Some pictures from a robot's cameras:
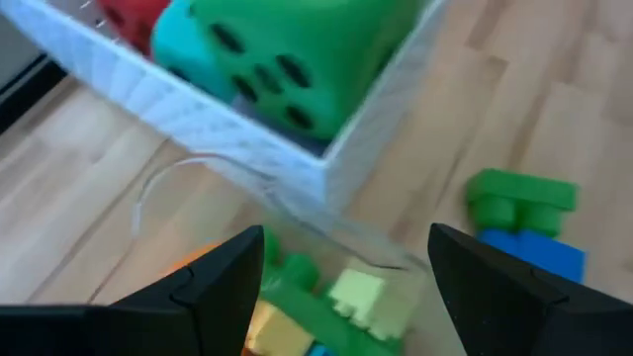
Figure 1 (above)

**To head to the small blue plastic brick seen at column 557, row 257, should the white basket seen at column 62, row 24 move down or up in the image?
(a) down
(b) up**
(a)

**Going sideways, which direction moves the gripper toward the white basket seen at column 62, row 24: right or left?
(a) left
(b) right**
(a)

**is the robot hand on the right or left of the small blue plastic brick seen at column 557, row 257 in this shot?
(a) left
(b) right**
(a)

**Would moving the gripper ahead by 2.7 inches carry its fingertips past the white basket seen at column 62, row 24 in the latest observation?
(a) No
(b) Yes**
(a)

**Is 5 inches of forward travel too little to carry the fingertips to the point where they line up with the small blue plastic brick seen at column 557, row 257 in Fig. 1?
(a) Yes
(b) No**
(b)

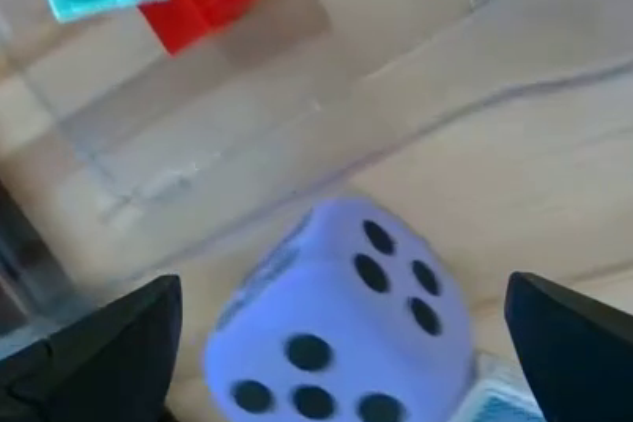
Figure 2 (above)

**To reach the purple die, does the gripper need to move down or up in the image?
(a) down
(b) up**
(a)

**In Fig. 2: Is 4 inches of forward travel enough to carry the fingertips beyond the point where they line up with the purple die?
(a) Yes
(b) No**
(a)

